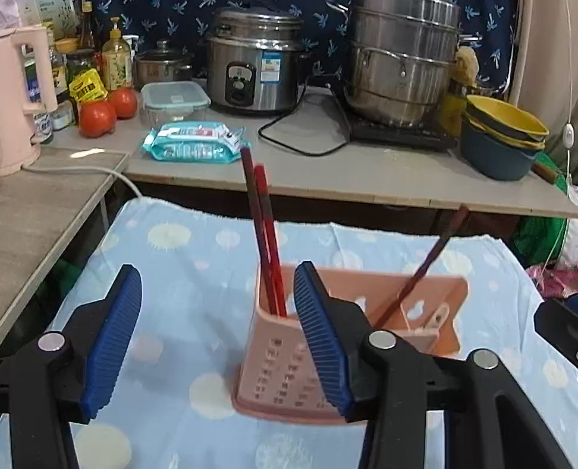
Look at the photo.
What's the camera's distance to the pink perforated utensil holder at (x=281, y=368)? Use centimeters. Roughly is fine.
The camera is 27 cm from the pink perforated utensil holder at (x=281, y=368).
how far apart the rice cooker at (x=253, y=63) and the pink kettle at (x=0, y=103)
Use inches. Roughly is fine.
Around 22 in.
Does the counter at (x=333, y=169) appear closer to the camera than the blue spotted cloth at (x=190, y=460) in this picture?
no
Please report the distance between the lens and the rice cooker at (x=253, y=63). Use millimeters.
It's roughly 776 mm from the lens.
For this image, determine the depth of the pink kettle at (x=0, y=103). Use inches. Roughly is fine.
Its depth is about 16 in.
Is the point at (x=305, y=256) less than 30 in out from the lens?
yes
